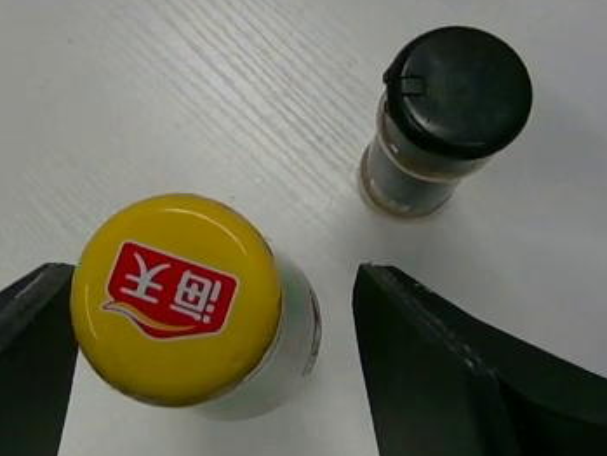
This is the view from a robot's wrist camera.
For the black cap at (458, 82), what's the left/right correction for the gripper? Right: 68mm
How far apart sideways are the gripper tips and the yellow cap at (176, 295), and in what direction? Left: 6mm
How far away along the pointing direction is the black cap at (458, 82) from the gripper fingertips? 67mm
